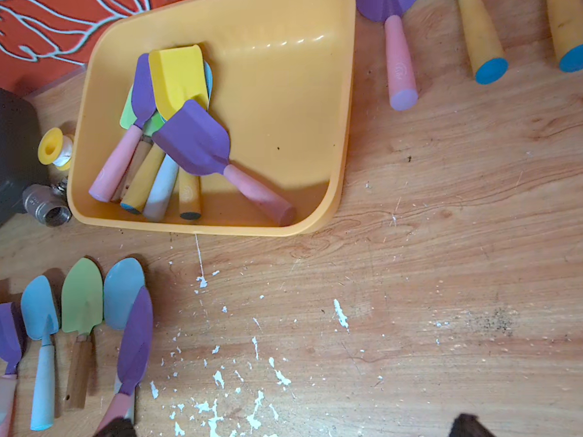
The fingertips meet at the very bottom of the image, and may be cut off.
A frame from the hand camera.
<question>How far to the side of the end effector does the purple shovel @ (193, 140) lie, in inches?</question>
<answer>4.9 in left</answer>
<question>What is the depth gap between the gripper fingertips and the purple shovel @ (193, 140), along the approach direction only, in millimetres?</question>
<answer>351 mm</answer>
